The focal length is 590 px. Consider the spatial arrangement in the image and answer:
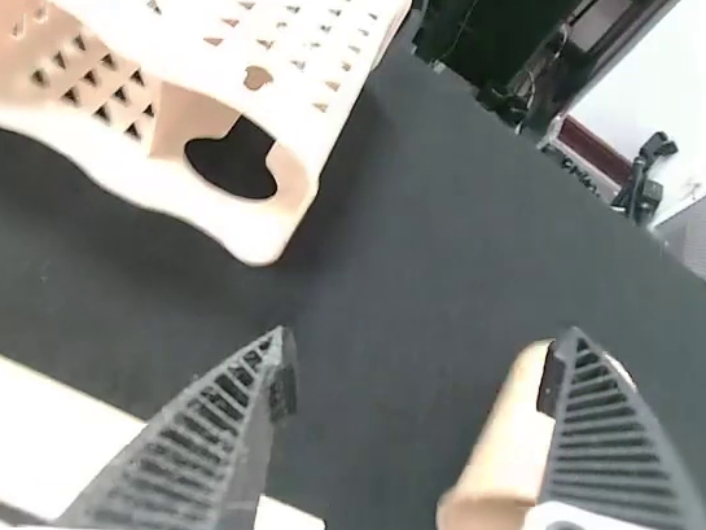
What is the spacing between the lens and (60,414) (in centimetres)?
19.9

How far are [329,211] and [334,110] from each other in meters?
0.07

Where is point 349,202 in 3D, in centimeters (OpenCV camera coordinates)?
(-0.2, -3.2, 30.3)

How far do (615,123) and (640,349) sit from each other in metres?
1.31

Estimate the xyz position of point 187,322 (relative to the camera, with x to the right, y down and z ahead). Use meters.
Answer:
(-0.067, 0.023, 0.235)

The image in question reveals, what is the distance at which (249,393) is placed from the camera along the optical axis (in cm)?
11.0

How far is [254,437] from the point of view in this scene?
0.346 feet

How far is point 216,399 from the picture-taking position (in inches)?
4.25

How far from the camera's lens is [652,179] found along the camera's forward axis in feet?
4.78

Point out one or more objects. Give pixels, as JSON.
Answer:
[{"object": "cup", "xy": [498, 487]}]

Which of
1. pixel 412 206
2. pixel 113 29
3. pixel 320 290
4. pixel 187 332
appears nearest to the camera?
pixel 113 29

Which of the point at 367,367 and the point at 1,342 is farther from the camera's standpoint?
the point at 367,367

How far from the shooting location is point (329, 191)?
0.987ft

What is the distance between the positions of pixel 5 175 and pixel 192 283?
85mm

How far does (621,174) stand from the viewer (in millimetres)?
1495

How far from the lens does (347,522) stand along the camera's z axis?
221mm

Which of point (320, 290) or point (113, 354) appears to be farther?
point (320, 290)

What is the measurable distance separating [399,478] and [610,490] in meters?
0.16
